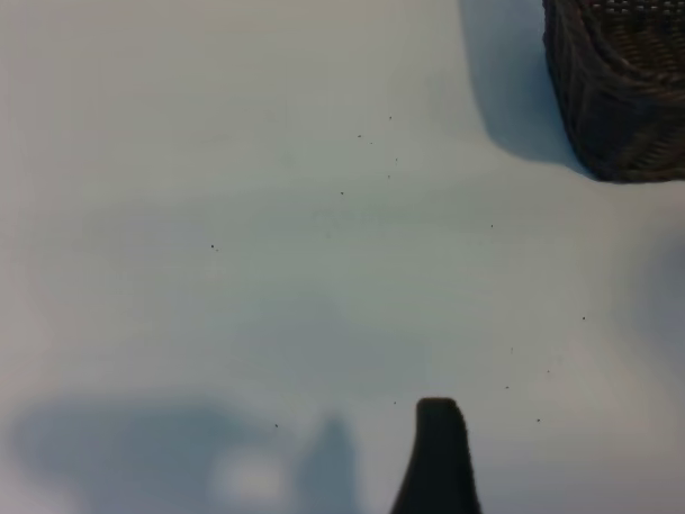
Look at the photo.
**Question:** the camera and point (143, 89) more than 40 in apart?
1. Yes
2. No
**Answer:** 2. No

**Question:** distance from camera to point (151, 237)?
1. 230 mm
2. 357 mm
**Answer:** 2. 357 mm

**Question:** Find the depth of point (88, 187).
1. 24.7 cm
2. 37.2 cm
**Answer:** 2. 37.2 cm

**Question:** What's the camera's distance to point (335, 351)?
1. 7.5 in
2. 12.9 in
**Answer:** 2. 12.9 in

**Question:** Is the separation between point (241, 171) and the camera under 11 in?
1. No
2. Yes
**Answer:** 1. No

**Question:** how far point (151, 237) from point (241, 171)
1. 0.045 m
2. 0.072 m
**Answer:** 2. 0.072 m

